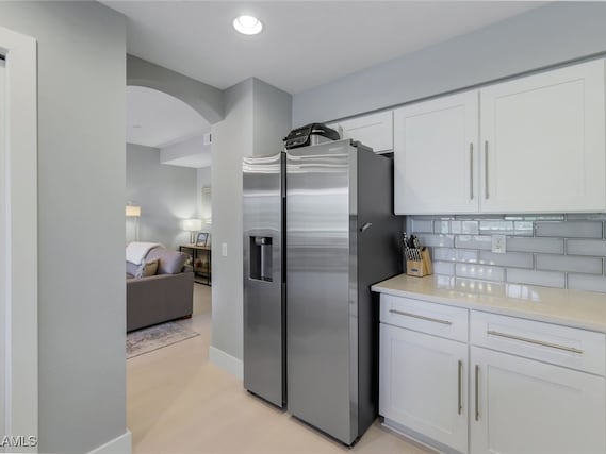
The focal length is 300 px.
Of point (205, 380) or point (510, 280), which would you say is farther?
point (205, 380)

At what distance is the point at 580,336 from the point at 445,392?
69cm

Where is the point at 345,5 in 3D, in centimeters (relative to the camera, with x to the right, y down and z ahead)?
(23, -120, 161)

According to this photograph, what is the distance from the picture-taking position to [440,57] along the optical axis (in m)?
1.96

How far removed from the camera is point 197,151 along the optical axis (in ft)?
17.4

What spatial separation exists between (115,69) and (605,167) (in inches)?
101

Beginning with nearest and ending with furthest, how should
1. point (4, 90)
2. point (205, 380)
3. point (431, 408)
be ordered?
point (4, 90)
point (431, 408)
point (205, 380)

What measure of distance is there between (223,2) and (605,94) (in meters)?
1.97

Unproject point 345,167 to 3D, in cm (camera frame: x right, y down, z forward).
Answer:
(25, -35, 172)

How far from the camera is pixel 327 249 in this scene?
1809mm

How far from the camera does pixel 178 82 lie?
2.35 meters

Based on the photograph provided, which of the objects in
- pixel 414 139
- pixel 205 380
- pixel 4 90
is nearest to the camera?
pixel 4 90

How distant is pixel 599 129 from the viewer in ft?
4.74

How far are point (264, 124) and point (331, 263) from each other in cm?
139

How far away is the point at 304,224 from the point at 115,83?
1324 mm

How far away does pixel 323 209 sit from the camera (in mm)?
1826

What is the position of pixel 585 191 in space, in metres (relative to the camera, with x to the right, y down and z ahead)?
(1.40, -0.18, 1.48)

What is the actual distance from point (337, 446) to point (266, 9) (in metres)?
2.53

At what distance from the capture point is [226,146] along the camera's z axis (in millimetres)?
2630

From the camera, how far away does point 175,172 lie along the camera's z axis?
659 centimetres

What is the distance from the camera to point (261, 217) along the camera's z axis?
214 centimetres

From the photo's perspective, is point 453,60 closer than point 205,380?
Yes
